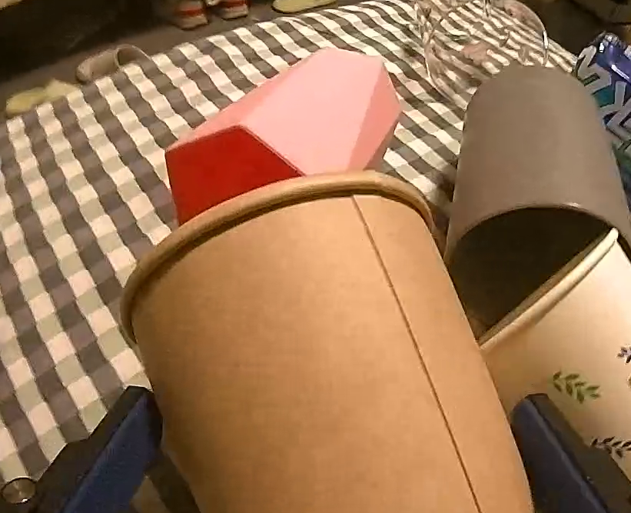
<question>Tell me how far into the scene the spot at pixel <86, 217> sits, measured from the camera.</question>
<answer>Approximately 19 centimeters.</answer>
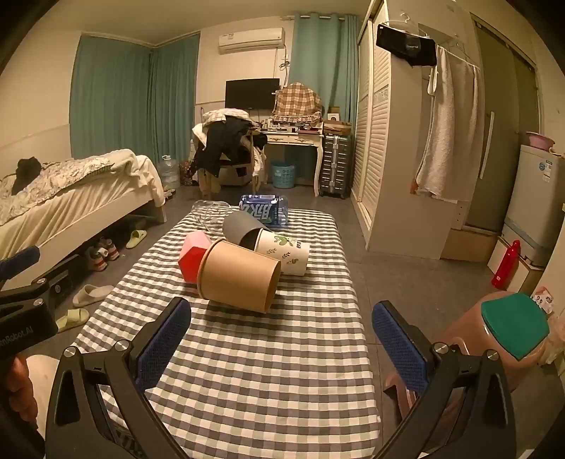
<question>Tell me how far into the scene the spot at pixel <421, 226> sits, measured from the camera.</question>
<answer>Approximately 126 centimeters.</answer>
